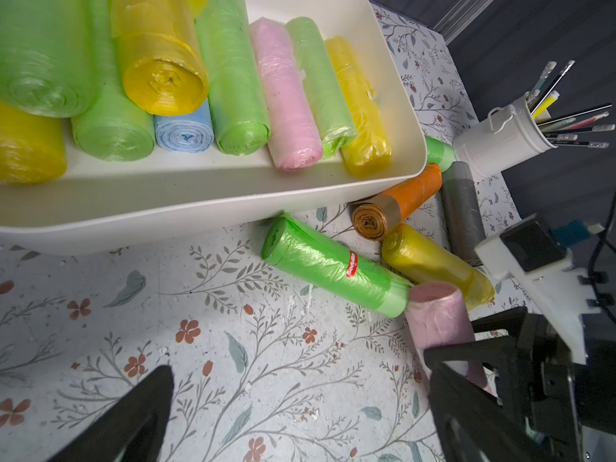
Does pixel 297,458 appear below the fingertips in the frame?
Yes.
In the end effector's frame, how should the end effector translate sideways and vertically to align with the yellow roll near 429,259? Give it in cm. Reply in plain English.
Move the gripper 14.3 centimetres right and 6.6 centimetres down.
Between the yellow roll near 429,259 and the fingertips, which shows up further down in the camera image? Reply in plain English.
The fingertips are further down in the camera image.
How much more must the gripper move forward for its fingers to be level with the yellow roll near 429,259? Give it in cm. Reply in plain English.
17.7 centimetres more.
